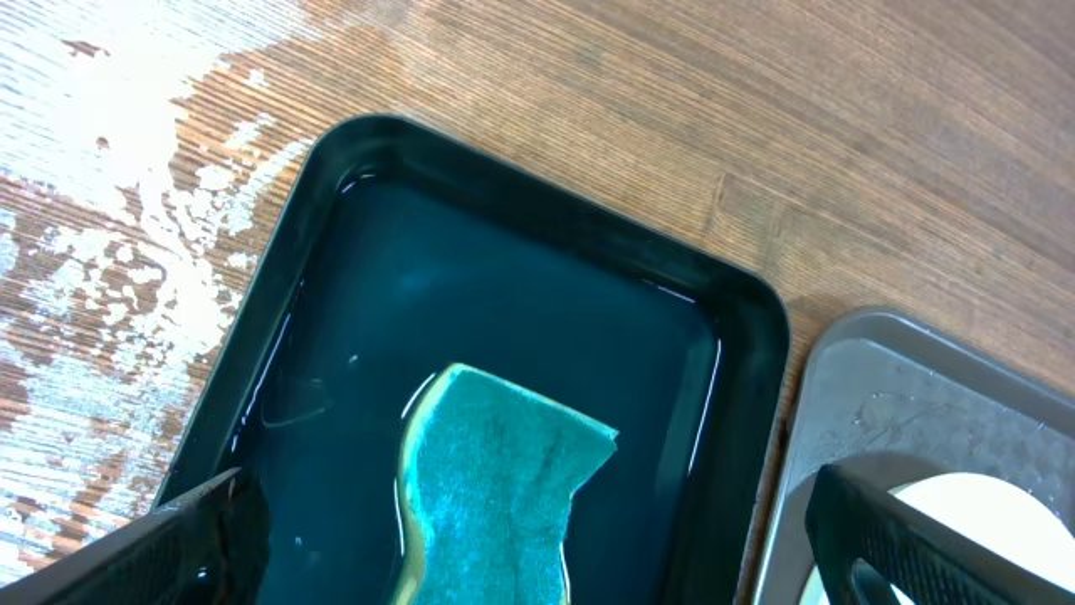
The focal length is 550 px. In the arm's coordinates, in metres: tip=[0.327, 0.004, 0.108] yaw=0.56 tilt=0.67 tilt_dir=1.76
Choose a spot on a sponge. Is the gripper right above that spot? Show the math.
Sponge: at (499, 479)
Spot straight below the gripper: (460, 447)
Gap right in the picture ≈ 0.014 m
Gap up in the picture ≈ -0.011 m
Picture right, in the arm's axes = (cos(yaw), sin(yaw)) = (cos(0.56), sin(0.56)) = (0.847, 0.531)
Picture up, in the arm's axes = (-sin(yaw), cos(yaw)) = (-0.531, 0.847)
Move = gap right × picture right + gap up × picture up = 0.014 × (0.847, 0.531) + (-0.011) × (-0.531, 0.847) = (0.018, -0.002) m
Goal = tip + move = (0.327, 0.004) + (0.018, -0.002) = (0.345, 0.002) m
Distance to move = √(0.018² + (-0.002)²) = 0.018 m
Lined up (within 0.02 m)? 0.018 < 0.02, so yes
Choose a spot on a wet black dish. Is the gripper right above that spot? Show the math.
Wet black dish: at (551, 194)
Spot straight below the gripper: (460, 447)
Gap right in the picture ≈ 0.029 m
Gap up in the picture ≈ 0.087 m
Picture right, in the arm's axes = (cos(yaw), sin(yaw)) = (cos(0.56), sin(0.56)) = (0.847, 0.531)
Picture up, in the arm's axes = (-sin(yaw), cos(yaw)) = (-0.531, 0.847)
Move = gap right × picture right + gap up × picture up = 0.029 × (0.847, 0.531) + 0.087 × (-0.531, 0.847) = (-0.022, 0.089) m
Goal = tip + move = (0.327, 0.004) + (-0.022, 0.089) = (0.305, 0.093) m
Distance to move = √((-0.022)² + 0.089²) = 0.092 m
Lined up (within 0.02 m)? 0.092 ≥ 0.02, so no
